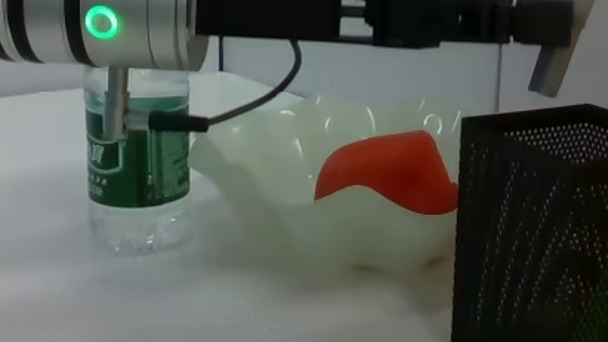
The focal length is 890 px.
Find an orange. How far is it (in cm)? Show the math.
Location: (395, 165)
Edges: (320, 172), (447, 172)
Apparent span = 447 - 320 = 127 px
Actual span ≈ 7.3 cm
Depth = focal length · actual span / apparent span = 890 · 7.3 / 127 = 51.2 cm
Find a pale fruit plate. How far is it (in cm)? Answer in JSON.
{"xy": [292, 187], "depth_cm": 59.7}
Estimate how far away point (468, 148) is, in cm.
38.1
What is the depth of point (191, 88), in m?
0.933
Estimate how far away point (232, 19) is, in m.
0.363
